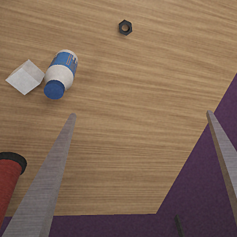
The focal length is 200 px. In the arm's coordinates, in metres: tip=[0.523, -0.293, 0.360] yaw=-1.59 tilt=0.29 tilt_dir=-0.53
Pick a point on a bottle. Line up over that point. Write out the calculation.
Bottle: at (60, 74)
Where the gripper would land: (117, 23)
Error right in the image ~ -0.108 m
Error up in the image ~ -0.055 m
Image right, in the arm's axes = (cos(yaw), sin(yaw)) = (cos(-1.59), sin(-1.59)) = (-0.019, -1.000)
Image up, in the arm's axes = (-sin(yaw), cos(yaw)) = (1.000, -0.019)
Move = error right * image right + error up * image up = -0.108 * (-0.019, -1.000) + (-0.055) * (1.000, -0.019) = (-0.053, 0.109) m
New position = tip + move = (0.523, -0.293) + (-0.053, 0.109) = (0.470, -0.184) m
Distance to move = sqrt((-0.053)**2 + 0.109**2) = 0.121 m
Lined up to begin with (within 0.02 m)? 0.121 >= 0.02, so no
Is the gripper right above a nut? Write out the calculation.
Nut: at (128, 30)
Where the gripper would land: (117, 23)
Error right in the image ~ 0.020 m
Error up in the image ~ -0.014 m
Image right, in the arm's axes = (cos(yaw), sin(yaw)) = (cos(-1.59), sin(-1.59)) = (-0.019, -1.000)
Image up, in the arm's axes = (-sin(yaw), cos(yaw)) = (1.000, -0.019)
Move = error right * image right + error up * image up = 0.020 * (-0.019, -1.000) + (-0.014) * (1.000, -0.019) = (-0.014, -0.020) m
New position = tip + move = (0.523, -0.293) + (-0.014, -0.020) = (0.509, -0.313) m
Distance to move = sqrt((-0.014)**2 + (-0.020)**2) = 0.024 m
Lined up (within 0.02 m)? 0.024 >= 0.02, so no
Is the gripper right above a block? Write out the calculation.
Block: at (26, 77)
Where the gripper would land: (117, 23)
Error right in the image ~ -0.190 m
Error up in the image ~ -0.085 m
Image right, in the arm's axes = (cos(yaw), sin(yaw)) = (cos(-1.59), sin(-1.59)) = (-0.019, -1.000)
Image up, in the arm's axes = (-sin(yaw), cos(yaw)) = (1.000, -0.019)
Move = error right * image right + error up * image up = -0.190 * (-0.019, -1.000) + (-0.085) * (1.000, -0.019) = (-0.081, 0.192) m
New position = tip + move = (0.523, -0.293) + (-0.081, 0.192) = (0.442, -0.101) m
Distance to move = sqrt((-0.081)**2 + 0.192**2) = 0.208 m
Lined up (within 0.02 m)? 0.208 >= 0.02, so no
